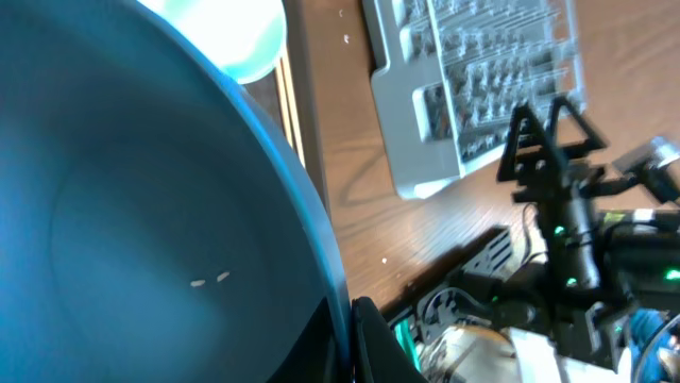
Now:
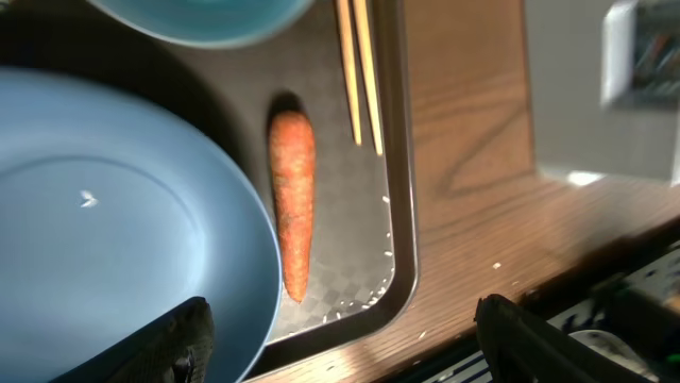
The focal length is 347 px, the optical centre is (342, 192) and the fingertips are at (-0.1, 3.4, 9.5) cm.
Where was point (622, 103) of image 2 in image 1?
[429, 140]
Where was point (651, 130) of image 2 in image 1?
[443, 151]
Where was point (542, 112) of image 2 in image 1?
[392, 151]
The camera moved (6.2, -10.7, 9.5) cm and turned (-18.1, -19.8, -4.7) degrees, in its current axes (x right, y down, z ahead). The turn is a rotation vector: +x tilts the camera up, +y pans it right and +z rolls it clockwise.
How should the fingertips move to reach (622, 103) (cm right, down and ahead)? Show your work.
In image 1: (429, 140)
Lens distortion: small
Corrected for the turn = (429, 140) rotated by (18.1, 19.8, 4.7) degrees = (607, 11)
Shift in y = 11 − 103 = -92 px
Pixels from centre = 11 − 192 = -181 px
Depth = (focal length × move down − pixels from centre × move ahead) / shift = (347 × (-10.7) − (-181) × 9.5) / (-92) = (-3712.9 − (-1719.5)) / (-92) = -1993.4 / (-92) = 21.7 cm
Right of the camera ≈ 17.8 cm
Down from the camera ≈ -5.6 cm
Offset = (right, down, depth) − fingertips = (17.8, -5.6, 21.7) − (-0.1, 3.4, 9.5) = (17.9, -9.0, 12.2) cm
Between the fingers? no
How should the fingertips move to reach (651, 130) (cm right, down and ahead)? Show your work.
In image 1: (443, 151)
Lens distortion: small
Corrected for the turn = (443, 151) rotated by (18.1, 19.8, 4.7) degrees = (625, 26)
Shift in y = 26 − 130 = -104 px
Pixels from centre = 26 − 192 = -166 px
Depth = (focal length × move down − pixels from centre × move ahead) / shift = (347 × (-10.7) − (-166) × 9.5) / (-104) = (-3712.9 − (-1577)) / (-104) = -2135.9 / (-104) = 20.5 cm
Right of the camera ≈ 18.6 cm
Down from the camera ≈ -3.7 cm
Offset = (right, down, depth) − fingertips = (18.6, -3.7, 20.5) − (-0.1, 3.4, 9.5) = (18.7, -7.1, 11.0) cm
Between the fingers? no
